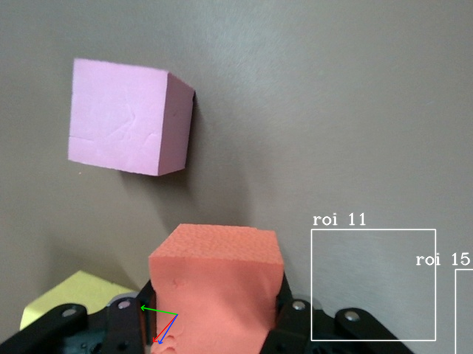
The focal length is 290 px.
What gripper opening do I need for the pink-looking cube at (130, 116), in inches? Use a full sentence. Edge to edge, the pink-looking cube at (130, 116) spans 3 inches.
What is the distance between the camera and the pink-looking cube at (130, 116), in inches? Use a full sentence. The camera sees the pink-looking cube at (130, 116) at a depth of 7 inches.
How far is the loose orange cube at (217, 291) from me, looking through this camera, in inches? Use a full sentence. The camera is separated from the loose orange cube at (217, 291) by 5 inches.
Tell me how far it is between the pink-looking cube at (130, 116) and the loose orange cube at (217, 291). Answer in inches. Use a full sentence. The Euclidean distance from the pink-looking cube at (130, 116) to the loose orange cube at (217, 291) measures 4 inches.
